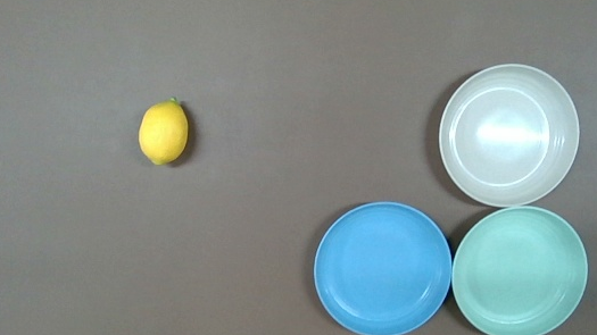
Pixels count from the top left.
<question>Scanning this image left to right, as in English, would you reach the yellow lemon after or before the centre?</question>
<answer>Before.</answer>
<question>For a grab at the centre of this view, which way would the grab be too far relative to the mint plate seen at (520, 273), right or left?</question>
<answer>Left.</answer>
